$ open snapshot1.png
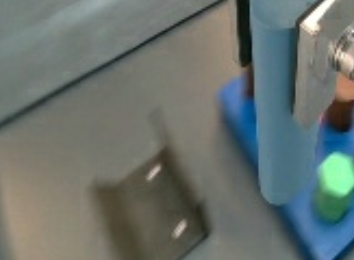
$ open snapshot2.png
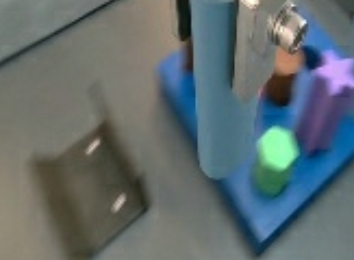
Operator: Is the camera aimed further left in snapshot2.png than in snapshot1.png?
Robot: No
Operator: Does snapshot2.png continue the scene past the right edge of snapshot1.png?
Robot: Yes
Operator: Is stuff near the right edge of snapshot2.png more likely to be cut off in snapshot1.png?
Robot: Yes
